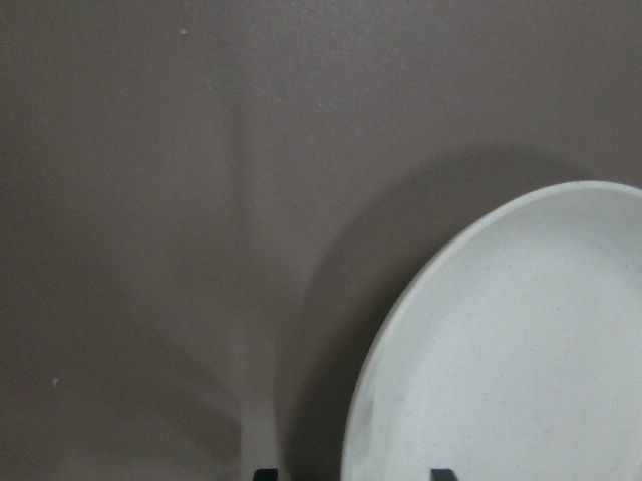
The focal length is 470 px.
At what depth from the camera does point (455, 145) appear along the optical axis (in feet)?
0.601

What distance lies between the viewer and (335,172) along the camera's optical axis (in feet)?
0.546

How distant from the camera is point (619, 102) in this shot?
0.213 metres

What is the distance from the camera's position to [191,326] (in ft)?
0.500

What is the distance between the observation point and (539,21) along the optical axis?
0.194 metres

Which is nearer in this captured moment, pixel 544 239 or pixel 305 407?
pixel 305 407

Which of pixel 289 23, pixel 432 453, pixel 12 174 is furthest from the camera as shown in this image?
pixel 432 453

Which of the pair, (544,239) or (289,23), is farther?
(544,239)

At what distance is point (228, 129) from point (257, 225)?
33 mm

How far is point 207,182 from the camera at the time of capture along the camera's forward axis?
0.151m

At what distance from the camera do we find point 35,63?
0.133m

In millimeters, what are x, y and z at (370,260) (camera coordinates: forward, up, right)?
(173, -6, 18)

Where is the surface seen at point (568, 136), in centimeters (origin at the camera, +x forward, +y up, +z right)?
(20.3, 4.7, 10.8)

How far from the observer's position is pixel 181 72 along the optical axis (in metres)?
0.146

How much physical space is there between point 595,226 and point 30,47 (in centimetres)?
21.2

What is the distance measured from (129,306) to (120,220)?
0.027 metres

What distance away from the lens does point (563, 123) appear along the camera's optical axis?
202 mm

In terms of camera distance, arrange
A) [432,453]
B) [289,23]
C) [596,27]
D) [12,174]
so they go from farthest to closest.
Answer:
[596,27], [432,453], [289,23], [12,174]

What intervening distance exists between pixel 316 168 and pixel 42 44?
89 millimetres

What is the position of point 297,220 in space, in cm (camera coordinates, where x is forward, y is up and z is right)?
(16.3, 0.8, -0.8)

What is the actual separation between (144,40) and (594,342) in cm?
21.7

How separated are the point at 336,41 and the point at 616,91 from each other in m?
0.138

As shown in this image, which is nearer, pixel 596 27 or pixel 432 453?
pixel 432 453
